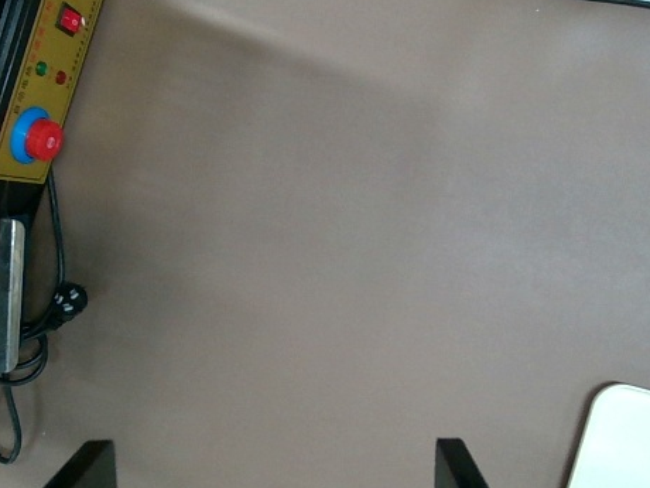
What's the distance from my viewpoint to point (x=417, y=361) (centimeters)? Just the number.
59.1

how far away is point (x=447, y=330) from the camera in this shot
(Unit: centimeters) Just the number.
58.9

Find the distance between point (x=597, y=120) and the camera. (Unit: centimeters) Just the number.
57.7

Tell me how far into the scene point (x=82, y=45) sits, measured from the camera. (Unit: centimeters) Just the number.
54.3

